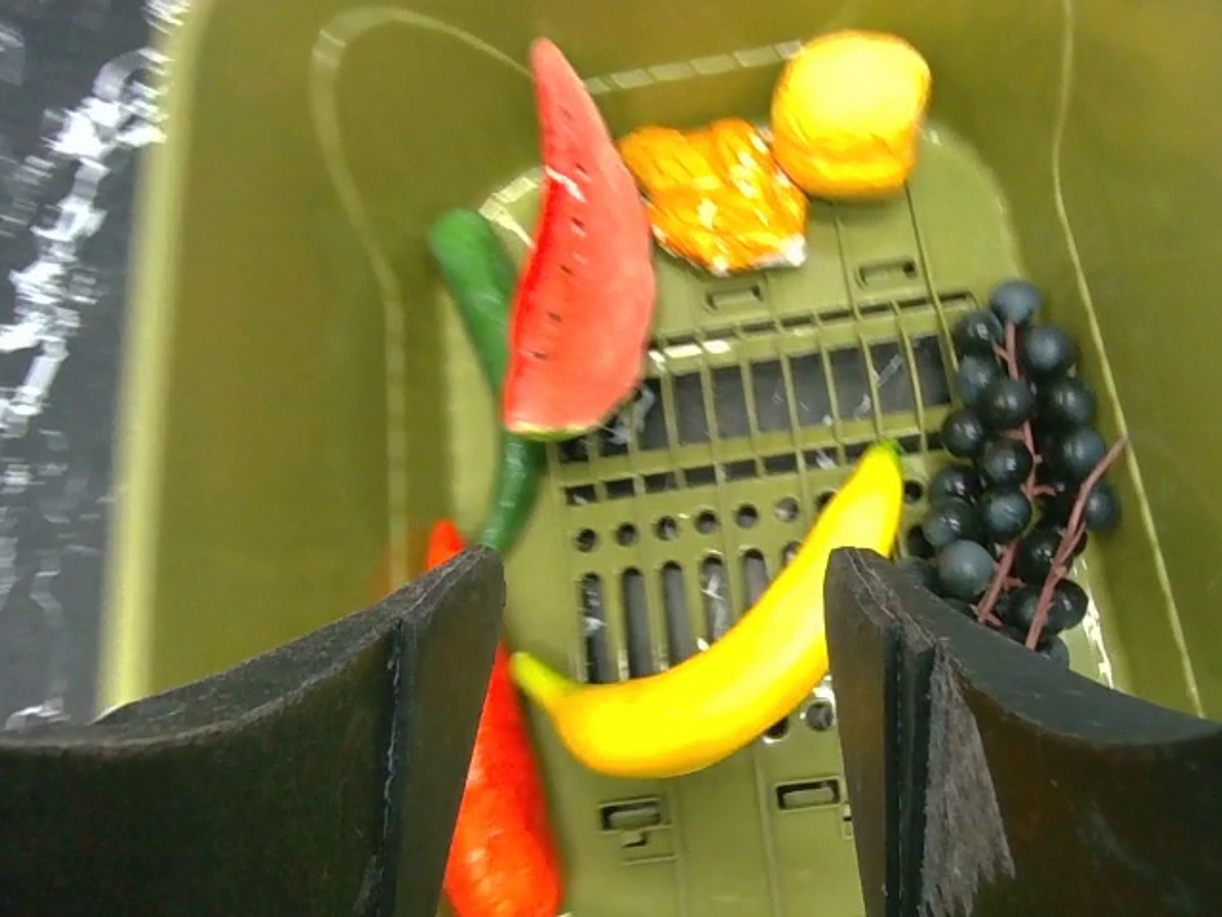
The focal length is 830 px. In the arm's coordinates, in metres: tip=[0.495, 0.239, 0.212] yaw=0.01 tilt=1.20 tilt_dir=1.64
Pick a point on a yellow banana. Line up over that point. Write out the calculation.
Yellow banana: at (739, 661)
Going straight down, the gripper lands at: (732, 642)
Offset right in the image ≈ 0.002 m
Offset up in the image ≈ -0.006 m
Image right, in the arm's axes = (cos(yaw), sin(yaw)) = (cos(0.01), sin(0.01)) = (1.000, 0.010)
Image up, in the arm's axes = (-sin(yaw), cos(yaw)) = (-0.010, 1.000)
Move = offset right × image right + offset up × image up = 0.002 × (1.000, 0.010) + (-0.006) × (-0.010, 1.000) = (0.002, -0.006) m
New position = tip + move = (0.495, 0.239) + (0.002, -0.006) = (0.497, 0.233) m
Distance to move = √(0.002² + (-0.006)²) = 0.006 m
Already lined up (within 0.02 m)? 0.006 < 0.02, so yes
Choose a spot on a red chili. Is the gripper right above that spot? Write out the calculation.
Red chili: at (499, 820)
Going straight down, the gripper lands at: (732, 642)
Offset right in the image ≈ -0.078 m
Offset up in the image ≈ -0.055 m
Image right, in the arm's axes = (cos(yaw), sin(yaw)) = (cos(0.01), sin(0.01)) = (1.000, 0.010)
Image up, in the arm's axes = (-sin(yaw), cos(yaw)) = (-0.010, 1.000)
Move = offset right × image right + offset up × image up = -0.078 × (1.000, 0.010) + (-0.055) × (-0.010, 1.000) = (-0.077, -0.056) m
New position = tip + move = (0.495, 0.239) + (-0.077, -0.056) = (0.418, 0.183) m
Distance to move = √((-0.077)² + (-0.056)²) = 0.095 m
Lined up (within 0.02 m)? 0.095 ≥ 0.02, so no
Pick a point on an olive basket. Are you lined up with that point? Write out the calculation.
Olive basket: at (243, 383)
Going straight down, the gripper lands at: (732, 642)
Offset right in the image ≈ -0.123 m
Offset up in the image ≈ 0.061 m
Image right, in the arm's axes = (cos(yaw), sin(yaw)) = (cos(0.01), sin(0.01)) = (1.000, 0.010)
Image up, in the arm's axes = (-sin(yaw), cos(yaw)) = (-0.010, 1.000)
Move = offset right × image right + offset up × image up = -0.123 × (1.000, 0.010) + 0.061 × (-0.010, 1.000) = (-0.124, 0.060) m
New position = tip + move = (0.495, 0.239) + (-0.124, 0.060) = (0.371, 0.299) m
Distance to move = √((-0.124)² + 0.060²) = 0.138 m
Lined up (within 0.02 m)? 0.138 ≥ 0.02, so no
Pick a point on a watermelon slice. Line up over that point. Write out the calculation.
Watermelon slice: at (583, 258)
Going straight down, the gripper lands at: (732, 642)
Offset right in the image ≈ -0.050 m
Offset up in the image ≈ 0.137 m
Image right, in the arm's axes = (cos(yaw), sin(yaw)) = (cos(0.01), sin(0.01)) = (1.000, 0.010)
Image up, in the arm's axes = (-sin(yaw), cos(yaw)) = (-0.010, 1.000)
Move = offset right × image right + offset up × image up = -0.050 × (1.000, 0.010) + 0.137 × (-0.010, 1.000) = (-0.051, 0.137) m
New position = tip + move = (0.495, 0.239) + (-0.051, 0.137) = (0.444, 0.376) m
Distance to move = √((-0.051)² + 0.137²) = 0.146 m
Already lined up (within 0.02 m)? 0.146 ≥ 0.02, so no
